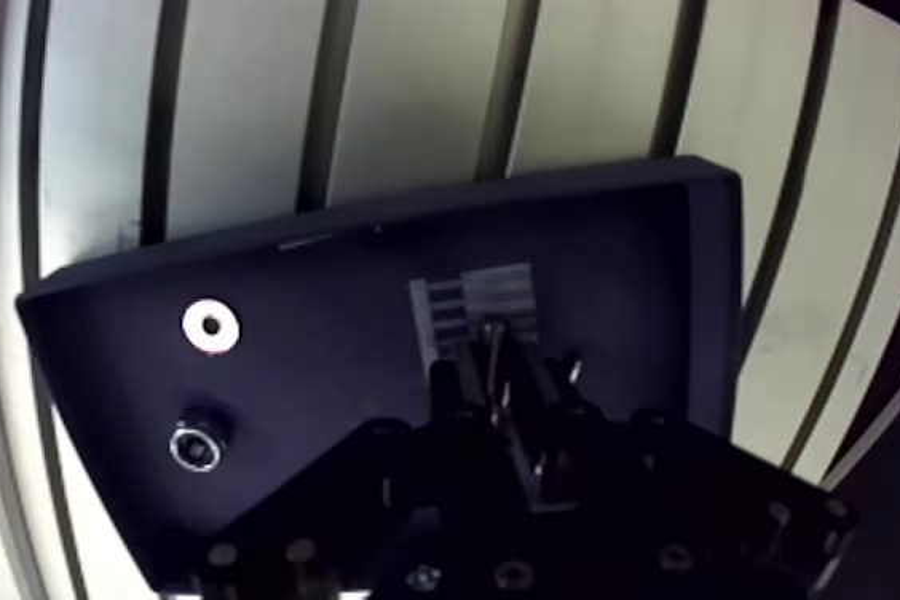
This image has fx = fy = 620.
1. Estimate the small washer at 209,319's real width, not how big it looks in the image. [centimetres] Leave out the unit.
1.8
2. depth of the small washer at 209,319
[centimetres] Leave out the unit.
18.7
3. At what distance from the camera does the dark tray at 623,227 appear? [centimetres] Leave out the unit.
16.8
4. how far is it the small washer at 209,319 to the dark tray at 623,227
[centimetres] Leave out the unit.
12.8
